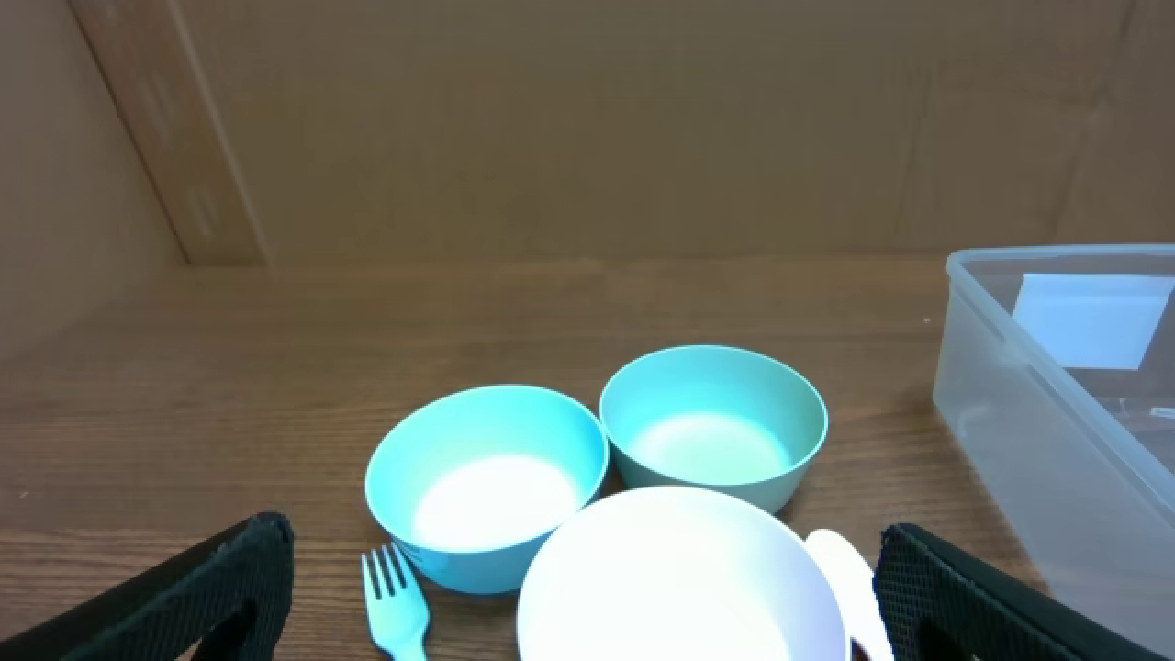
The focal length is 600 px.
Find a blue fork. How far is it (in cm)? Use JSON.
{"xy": [397, 608], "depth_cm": 26.9}
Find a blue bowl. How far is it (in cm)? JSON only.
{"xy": [487, 467], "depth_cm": 34.7}
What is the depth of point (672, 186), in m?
0.575
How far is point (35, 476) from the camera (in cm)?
37.7
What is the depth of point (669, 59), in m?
0.519
